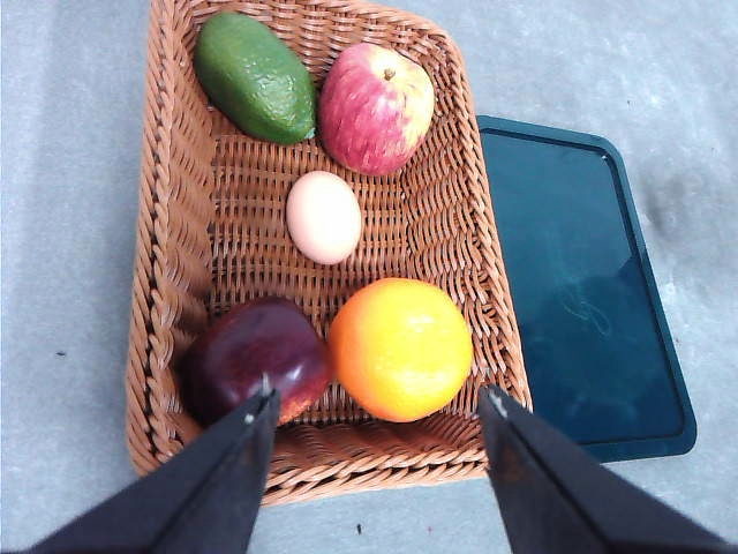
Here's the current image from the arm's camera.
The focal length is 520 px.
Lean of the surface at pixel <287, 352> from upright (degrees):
82°
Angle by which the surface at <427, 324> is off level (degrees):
7°
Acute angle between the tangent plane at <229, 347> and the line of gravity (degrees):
62°
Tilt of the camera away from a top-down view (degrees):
29°
